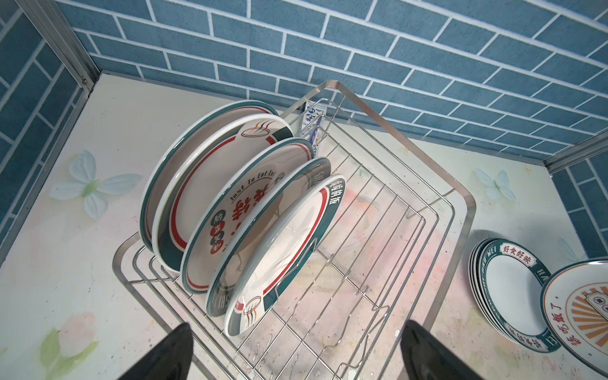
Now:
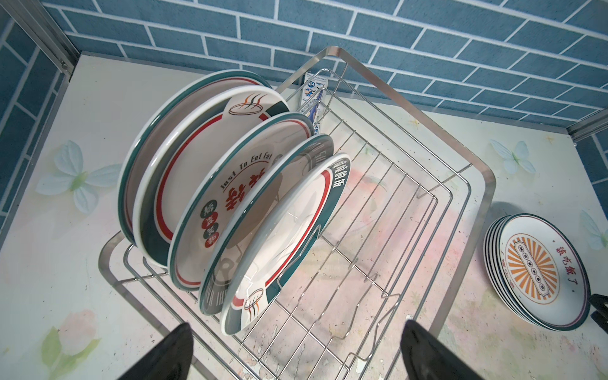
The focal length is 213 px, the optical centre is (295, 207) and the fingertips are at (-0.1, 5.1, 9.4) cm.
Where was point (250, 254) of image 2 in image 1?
[253, 262]
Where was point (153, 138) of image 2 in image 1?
[178, 154]
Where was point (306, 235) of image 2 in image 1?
[303, 248]
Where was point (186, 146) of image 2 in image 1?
[202, 162]
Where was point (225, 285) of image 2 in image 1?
[226, 290]
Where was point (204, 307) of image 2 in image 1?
[210, 307]
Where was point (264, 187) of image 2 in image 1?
[271, 200]
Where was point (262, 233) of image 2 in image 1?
[265, 244]
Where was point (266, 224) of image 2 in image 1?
[268, 236]
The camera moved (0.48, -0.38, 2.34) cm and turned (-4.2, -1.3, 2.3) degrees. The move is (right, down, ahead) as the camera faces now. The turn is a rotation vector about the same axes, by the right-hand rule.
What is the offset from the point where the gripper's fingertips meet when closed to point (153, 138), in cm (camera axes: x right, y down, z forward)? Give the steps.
In image 1: (178, 154)
Lens distortion: small
Without the rotation = (178, 154) rotated by (4.2, 1.3, -2.3) degrees = (180, 143)
Disparity in x = 180 - 153 = 27 px
Pixels from centre = 180 - 295 = -115 px
Depth = (focal length * move right - pixels from centre * move ahead) / disparity = (213 * 0.48 - (-115) * 2.34) / 27 = (102.24 - (-269.1)) / 27 = 371.34 / 27 = 13.8 cm
Right of the camera: about -9.2 cm
Down from the camera: about -4.1 cm
Offset = (right, down, depth) - fingertips = (-9.2, -4.1, 13.8) - (-0.1, 5.1, 9.4) = (-9.1, -9.2, 4.4) cm
Would closing now pinch that exact spot? no
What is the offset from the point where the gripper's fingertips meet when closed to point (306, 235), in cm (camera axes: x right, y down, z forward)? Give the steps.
In image 1: (303, 248)
Lens distortion: small
Without the rotation = (303, 248) rotated by (4.2, 1.3, -2.3) degrees = (309, 232)
Disparity in x = 309 - 306 = 3 px, too small to triangulate
Depth: about 29.1 cm
Right of the camera: about 1.5 cm
Down from the camera: about 3.6 cm
Offset = (right, down, depth) - fingertips = (1.5, 3.6, 29.1) - (-0.1, 5.1, 9.4) = (1.6, -1.5, 19.7) cm
Would closing now pinch that exact spot? no
